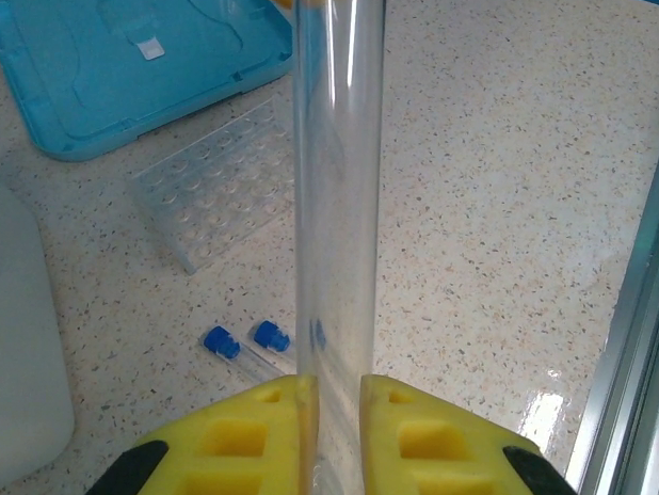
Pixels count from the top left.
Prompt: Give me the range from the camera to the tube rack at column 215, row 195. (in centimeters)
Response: 32.1 cm

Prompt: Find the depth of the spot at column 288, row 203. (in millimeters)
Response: 318 mm

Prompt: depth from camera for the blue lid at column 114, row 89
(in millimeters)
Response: 365 mm

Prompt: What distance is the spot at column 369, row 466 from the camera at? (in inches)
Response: 2.4 in

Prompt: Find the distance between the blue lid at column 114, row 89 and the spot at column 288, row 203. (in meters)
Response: 0.198 m

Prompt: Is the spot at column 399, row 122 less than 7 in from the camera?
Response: no

